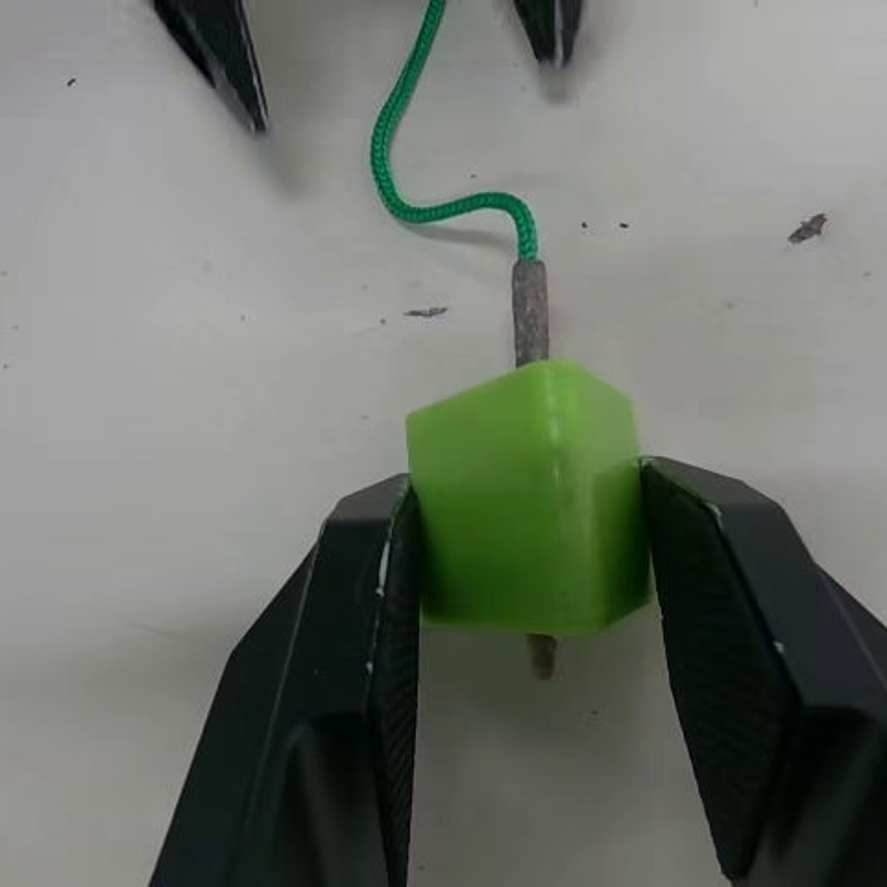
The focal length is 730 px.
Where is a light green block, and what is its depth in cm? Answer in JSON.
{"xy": [531, 496], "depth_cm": 8.1}
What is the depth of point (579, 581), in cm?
7.9
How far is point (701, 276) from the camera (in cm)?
10.8
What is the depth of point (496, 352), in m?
0.111
